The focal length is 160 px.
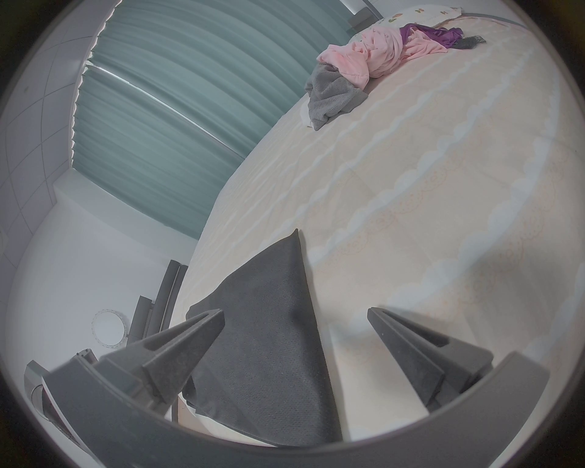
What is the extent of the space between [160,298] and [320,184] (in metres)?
2.416

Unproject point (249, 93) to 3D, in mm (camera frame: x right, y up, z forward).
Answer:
(-365, 1219, 1060)

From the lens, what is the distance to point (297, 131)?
0.429 meters

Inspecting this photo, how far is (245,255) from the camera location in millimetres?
281

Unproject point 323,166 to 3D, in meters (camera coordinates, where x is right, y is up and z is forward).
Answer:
(0.047, 0.102, 0.224)

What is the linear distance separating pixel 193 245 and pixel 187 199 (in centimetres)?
86.2

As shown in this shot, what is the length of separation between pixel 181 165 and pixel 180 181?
233mm

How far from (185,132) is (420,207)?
6.231 feet

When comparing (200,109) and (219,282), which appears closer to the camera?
(219,282)

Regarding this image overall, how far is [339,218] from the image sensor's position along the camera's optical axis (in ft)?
0.514

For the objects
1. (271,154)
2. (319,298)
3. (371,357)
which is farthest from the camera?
(271,154)

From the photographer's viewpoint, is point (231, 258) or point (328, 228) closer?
point (328, 228)

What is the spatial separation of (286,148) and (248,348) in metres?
0.457

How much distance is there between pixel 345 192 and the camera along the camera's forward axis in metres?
0.165

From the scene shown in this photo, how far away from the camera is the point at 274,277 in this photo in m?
0.165

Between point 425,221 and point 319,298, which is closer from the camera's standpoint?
point 425,221

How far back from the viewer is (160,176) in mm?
1533

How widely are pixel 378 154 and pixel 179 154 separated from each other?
6.452ft

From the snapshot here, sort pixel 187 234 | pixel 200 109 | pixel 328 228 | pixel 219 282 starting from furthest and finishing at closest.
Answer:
1. pixel 187 234
2. pixel 200 109
3. pixel 219 282
4. pixel 328 228

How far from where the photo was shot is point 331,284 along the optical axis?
129 mm

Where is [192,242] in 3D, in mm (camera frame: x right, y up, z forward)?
(-1660, -140, 2363)

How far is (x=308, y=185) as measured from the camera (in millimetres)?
229

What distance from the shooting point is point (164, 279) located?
1.765 meters
